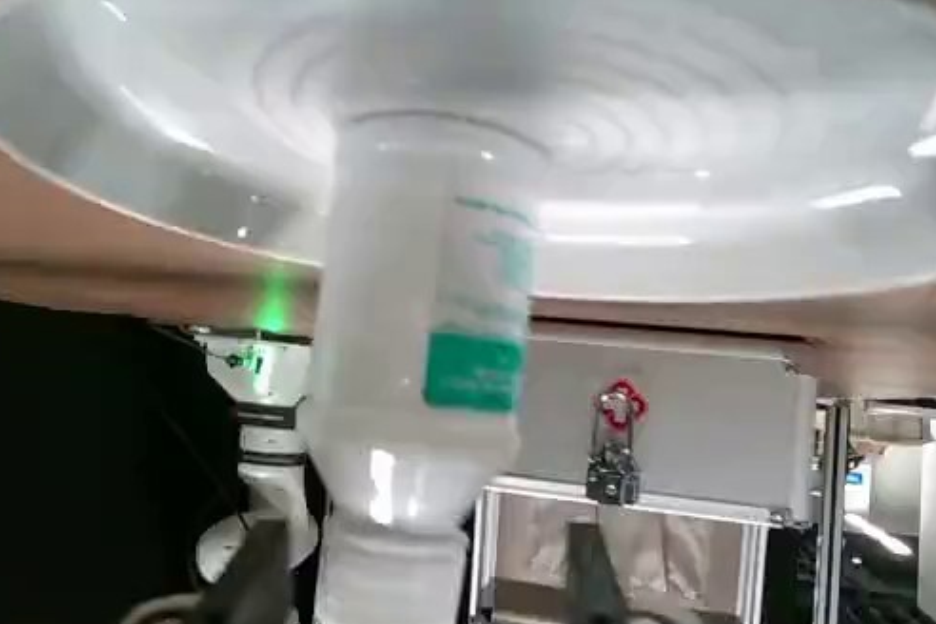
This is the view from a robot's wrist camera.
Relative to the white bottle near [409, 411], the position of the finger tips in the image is lower.
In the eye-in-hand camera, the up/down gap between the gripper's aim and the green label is 4 cm up.
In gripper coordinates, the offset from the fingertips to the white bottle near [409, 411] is 0 cm to the left, 3 cm up and 1 cm back.
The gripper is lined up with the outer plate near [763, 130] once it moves 6 cm to the right and 9 cm up.
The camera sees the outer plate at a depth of 13 cm.
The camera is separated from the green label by 14 cm.
